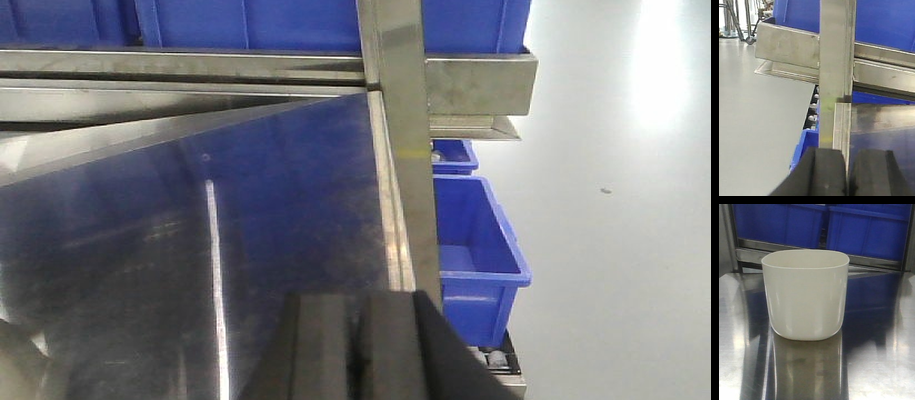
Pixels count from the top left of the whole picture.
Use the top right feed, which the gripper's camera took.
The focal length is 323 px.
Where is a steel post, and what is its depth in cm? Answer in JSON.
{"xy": [835, 48], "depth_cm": 56.2}
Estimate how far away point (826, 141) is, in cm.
62.4
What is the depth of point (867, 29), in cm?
68.3
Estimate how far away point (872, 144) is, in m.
0.404
